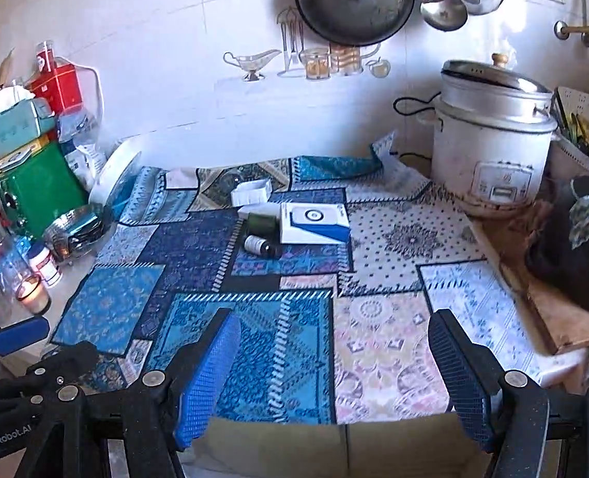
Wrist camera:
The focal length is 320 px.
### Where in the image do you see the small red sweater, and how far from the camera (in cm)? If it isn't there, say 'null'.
null

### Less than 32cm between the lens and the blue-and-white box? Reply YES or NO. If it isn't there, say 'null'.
NO

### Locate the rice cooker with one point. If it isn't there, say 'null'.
(491,146)

